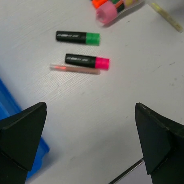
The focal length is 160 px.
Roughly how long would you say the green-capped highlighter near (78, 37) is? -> 10.5 cm
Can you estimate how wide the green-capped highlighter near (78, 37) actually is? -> 2.6 cm
